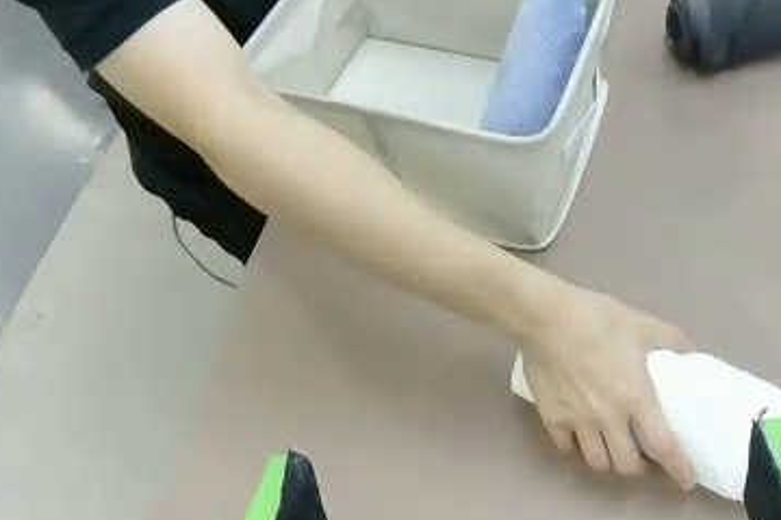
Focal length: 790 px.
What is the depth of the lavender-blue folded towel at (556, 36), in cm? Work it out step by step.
Actual size ~ 5.9 cm
Opposite edges: (515, 21), (582, 47)
Apparent size = sqrt((582 - 515)**2 + (47 - 21)**2) = 72 px
Depth = focal length * actual size / apparent size = 790 * 5.9 / 72 = 64.7 cm
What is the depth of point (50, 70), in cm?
229.0
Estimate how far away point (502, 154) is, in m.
0.581
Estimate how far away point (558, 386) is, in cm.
52.6
